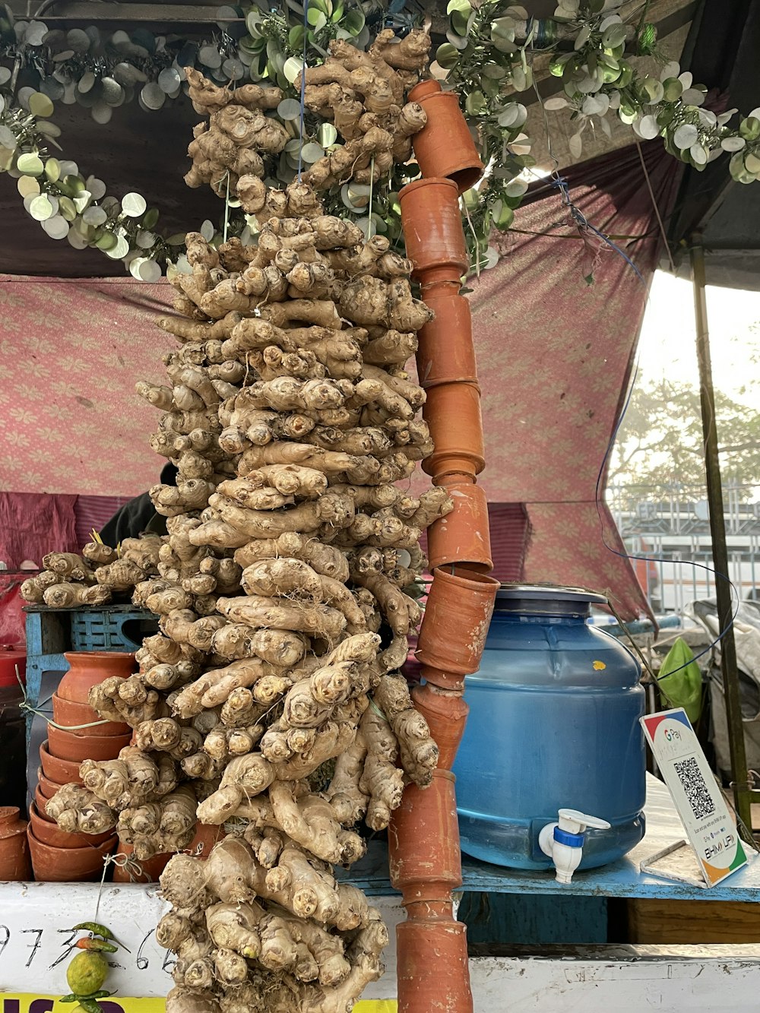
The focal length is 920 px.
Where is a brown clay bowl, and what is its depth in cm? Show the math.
Position in the image: (68, 860)
Edges: (32, 860), (102, 861)
Apparent span = sqrt((102 - 32)^2 + (861 - 860)^2) = 70 px
Actual span: about 9.4 cm
Distance from the camera = focal length * actual span / apparent span = 920 * 9.4 / 70 = 123.5 cm
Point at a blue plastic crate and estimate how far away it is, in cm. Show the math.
Position in the image: (111, 628)
Edges: (71, 631), (157, 624)
Apparent span = sqrt((157 - 71)^2 + (631 - 624)^2) = 86 px
Actual span: about 12.9 cm
Distance from the camera = focal length * actual span / apparent span = 920 * 12.9 / 86 = 138.0 cm
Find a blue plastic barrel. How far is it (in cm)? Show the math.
Position in the image: (549, 732)
Edges: (546, 867), (555, 587)
Apparent span = sqrt((555 - 546)^2 + (867 - 587)^2) = 280 px
Actual span: about 36.9 cm
Distance from the camera = focal length * actual span / apparent span = 920 * 36.9 / 280 = 121.2 cm
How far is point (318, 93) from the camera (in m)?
1.180
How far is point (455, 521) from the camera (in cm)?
110.7
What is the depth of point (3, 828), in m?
1.277
